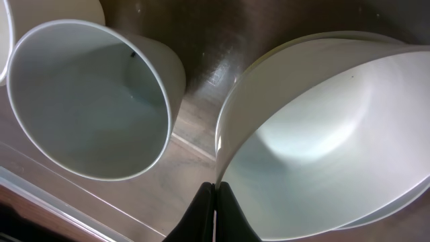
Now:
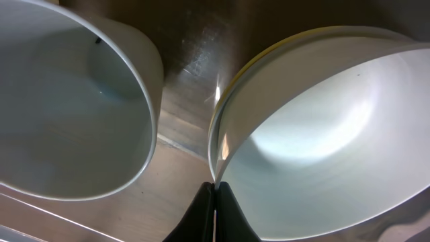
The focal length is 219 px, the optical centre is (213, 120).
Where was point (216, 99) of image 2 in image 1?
hidden
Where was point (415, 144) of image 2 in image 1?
out of view
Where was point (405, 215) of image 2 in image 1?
out of view
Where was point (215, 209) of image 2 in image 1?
on the gripper
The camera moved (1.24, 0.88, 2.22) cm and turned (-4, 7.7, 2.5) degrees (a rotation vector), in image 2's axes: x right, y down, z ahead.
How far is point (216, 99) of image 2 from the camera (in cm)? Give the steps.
Match in image 1: hidden, so can't triangulate
Depth ≈ 16.2 cm
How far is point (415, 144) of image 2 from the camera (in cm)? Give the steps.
Match in image 1: out of view, so can't triangulate
Depth ≈ 12.0 cm
